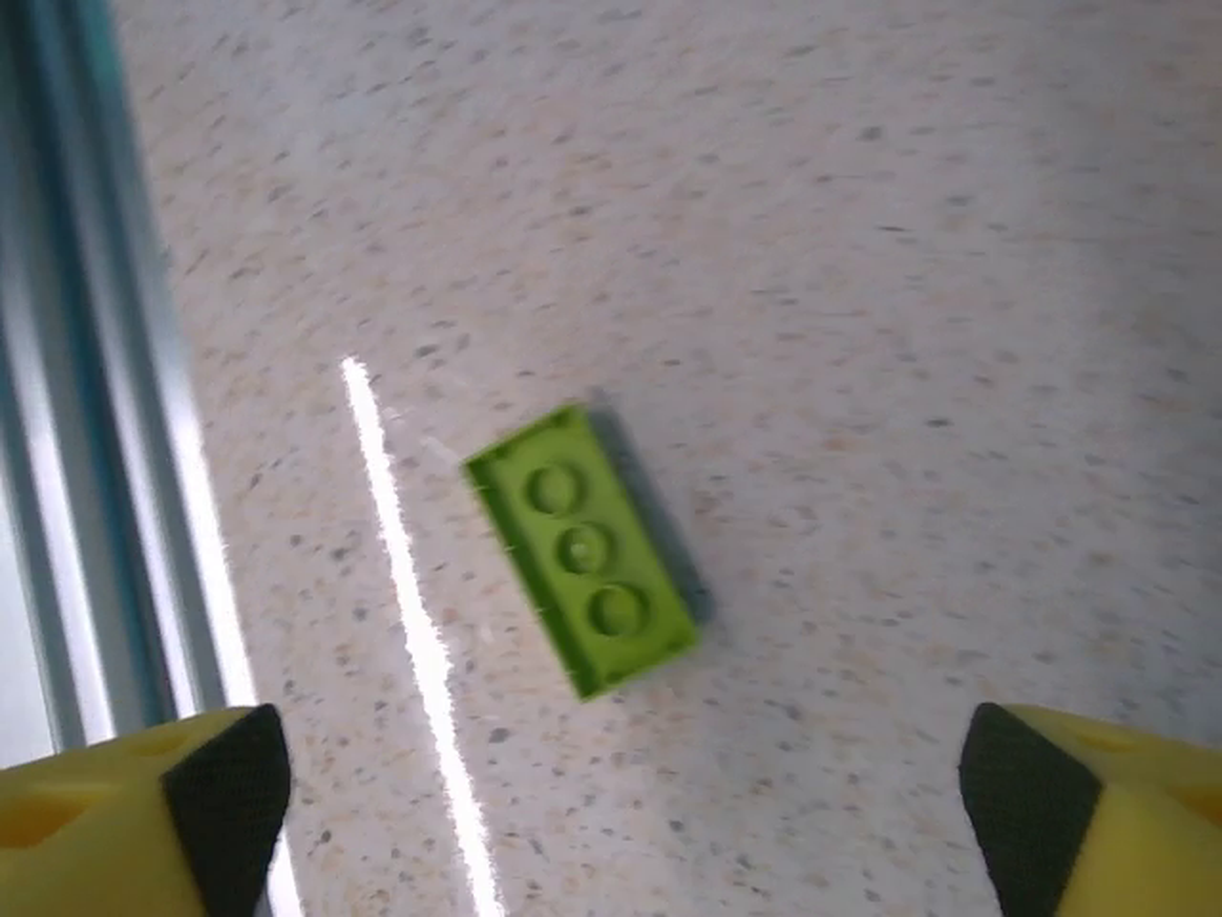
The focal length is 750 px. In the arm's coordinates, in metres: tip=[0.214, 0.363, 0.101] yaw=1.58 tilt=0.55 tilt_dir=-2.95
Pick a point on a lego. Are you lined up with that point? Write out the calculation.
Lego: at (579, 551)
Going straight down, the gripper lands at: (662, 645)
Offset right in the image ≈ -0.020 m
Offset up in the image ≈ 0.022 m
Image right, in the arm's axes = (cos(yaw), sin(yaw)) = (cos(1.58), sin(1.58)) = (-0.009, 1.000)
Image up, in the arm's axes = (-sin(yaw), cos(yaw)) = (-1.000, -0.009)
Move = offset right × image right + offset up × image up = -0.020 × (-0.009, 1.000) + 0.022 × (-1.000, -0.009) = (-0.022, -0.020) m
Goal = tip + move = (0.214, 0.363) + (-0.022, -0.020) = (0.192, 0.343) m
Length of the move = √((-0.022)² + (-0.020)²) = 0.030 m
Lined up (within 0.02 m)? 0.030 ≥ 0.02, so no
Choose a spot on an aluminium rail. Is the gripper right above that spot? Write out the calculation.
Aluminium rail: at (77, 381)
Going straight down, the gripper lands at: (662, 645)
Offset right in the image ≈ -0.168 m
Offset up in the image ≈ 0.072 m
Image right, in the arm's axes = (cos(yaw), sin(yaw)) = (cos(1.58), sin(1.58)) = (-0.009, 1.000)
Image up, in the arm's axes = (-sin(yaw), cos(yaw)) = (-1.000, -0.009)
Move = offset right × image right + offset up × image up = -0.168 × (-0.009, 1.000) + 0.072 × (-1.000, -0.009) = (-0.070, -0.169) m
Goal = tip + move = (0.214, 0.363) + (-0.070, -0.169) = (0.144, 0.194) m
Length of the move = √((-0.070)² + (-0.169)²) = 0.183 m
Lined up (within 0.02 m)? 0.183 ≥ 0.02, so no
